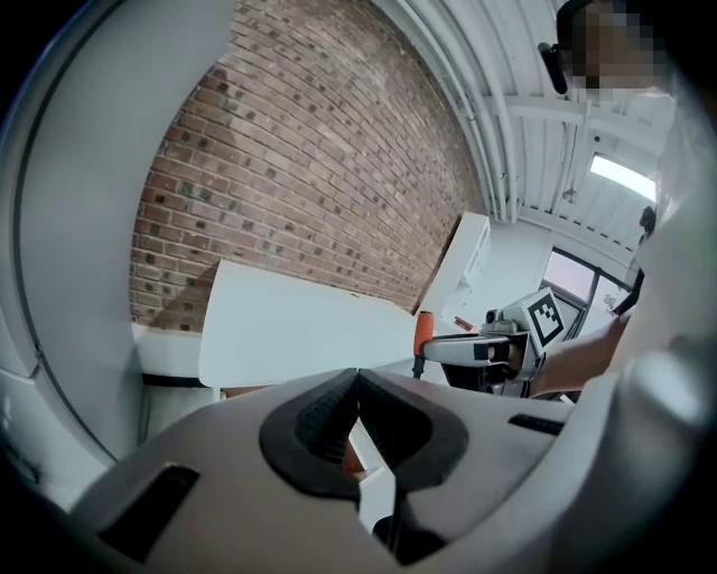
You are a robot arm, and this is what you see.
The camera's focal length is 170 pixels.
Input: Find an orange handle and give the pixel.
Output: column 425, row 333
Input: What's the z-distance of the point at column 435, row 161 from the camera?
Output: 100.1 cm
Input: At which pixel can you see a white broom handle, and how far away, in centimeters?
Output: This image doesn't seem to have a white broom handle in it.
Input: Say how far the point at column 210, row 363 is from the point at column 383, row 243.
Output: 101.4 cm
